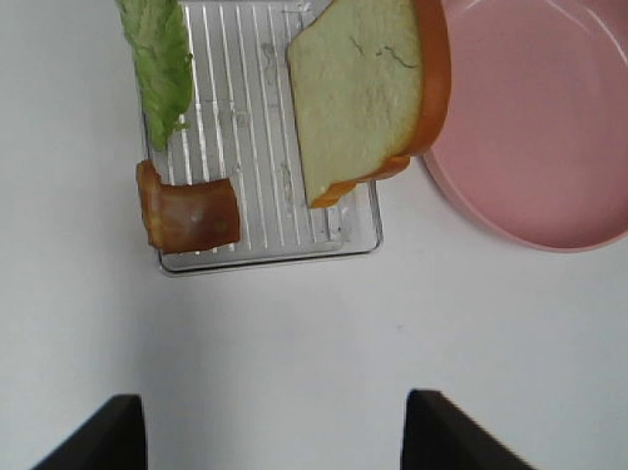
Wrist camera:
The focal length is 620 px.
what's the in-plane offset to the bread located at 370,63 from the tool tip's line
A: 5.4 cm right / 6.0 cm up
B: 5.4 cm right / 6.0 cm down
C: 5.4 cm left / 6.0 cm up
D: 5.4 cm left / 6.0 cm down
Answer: A: 5.4 cm right / 6.0 cm up
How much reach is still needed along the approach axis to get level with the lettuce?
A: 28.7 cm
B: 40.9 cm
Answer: A: 28.7 cm
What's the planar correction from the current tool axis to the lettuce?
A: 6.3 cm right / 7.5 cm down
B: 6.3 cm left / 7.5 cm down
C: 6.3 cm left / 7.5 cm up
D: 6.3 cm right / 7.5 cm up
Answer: C: 6.3 cm left / 7.5 cm up
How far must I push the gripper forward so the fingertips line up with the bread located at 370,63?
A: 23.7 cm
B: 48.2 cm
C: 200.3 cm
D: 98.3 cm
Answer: A: 23.7 cm
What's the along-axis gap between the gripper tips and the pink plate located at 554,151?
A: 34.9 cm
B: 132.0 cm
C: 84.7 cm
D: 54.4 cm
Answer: A: 34.9 cm
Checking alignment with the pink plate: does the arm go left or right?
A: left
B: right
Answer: B: right
